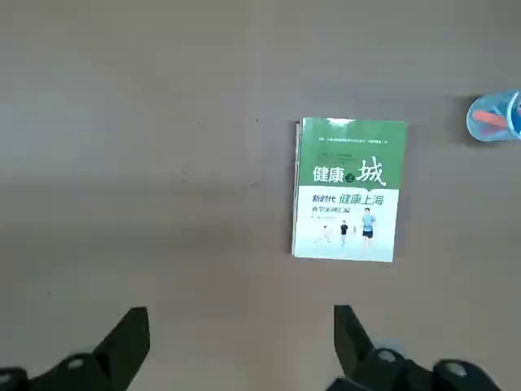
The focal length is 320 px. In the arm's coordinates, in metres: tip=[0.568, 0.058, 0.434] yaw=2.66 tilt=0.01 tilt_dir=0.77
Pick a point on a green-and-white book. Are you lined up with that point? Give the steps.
Green-and-white book: at (349, 189)
Where the gripper would land: (258, 197)
Gap right in the picture ≈ 0.155 m
Gap up in the picture ≈ 0.018 m
Picture right, in the arm's axes = (cos(yaw), sin(yaw)) = (cos(2.66), sin(2.66)) = (-0.886, 0.463)
Picture up, in the arm's axes = (-sin(yaw), cos(yaw)) = (-0.463, -0.886)
Move = gap right × picture right + gap up × picture up = 0.155 × (-0.886, 0.463) + 0.018 × (-0.463, -0.886) = (-0.146, 0.056) m
Target = tip + move = (0.568, 0.058) + (-0.146, 0.056) = (0.422, 0.114) m
Length of the move = √((-0.146)² + 0.056²) = 0.156 m
Lined up (within 0.02 m)? 0.156 ≥ 0.02, so no
